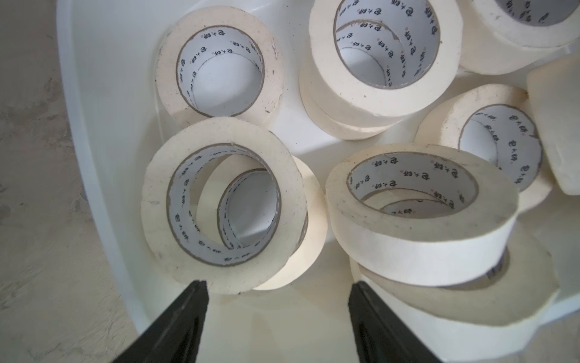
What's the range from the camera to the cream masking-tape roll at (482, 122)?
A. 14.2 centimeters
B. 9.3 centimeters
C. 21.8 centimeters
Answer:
C. 21.8 centimeters
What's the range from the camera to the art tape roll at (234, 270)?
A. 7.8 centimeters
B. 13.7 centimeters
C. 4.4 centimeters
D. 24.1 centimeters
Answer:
B. 13.7 centimeters
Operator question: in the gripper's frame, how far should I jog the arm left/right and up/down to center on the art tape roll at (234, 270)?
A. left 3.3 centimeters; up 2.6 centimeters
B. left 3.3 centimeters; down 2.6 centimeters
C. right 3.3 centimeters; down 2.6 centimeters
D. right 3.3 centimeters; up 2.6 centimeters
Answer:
B. left 3.3 centimeters; down 2.6 centimeters
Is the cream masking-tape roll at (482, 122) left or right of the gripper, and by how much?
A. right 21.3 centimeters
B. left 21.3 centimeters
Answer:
A. right 21.3 centimeters
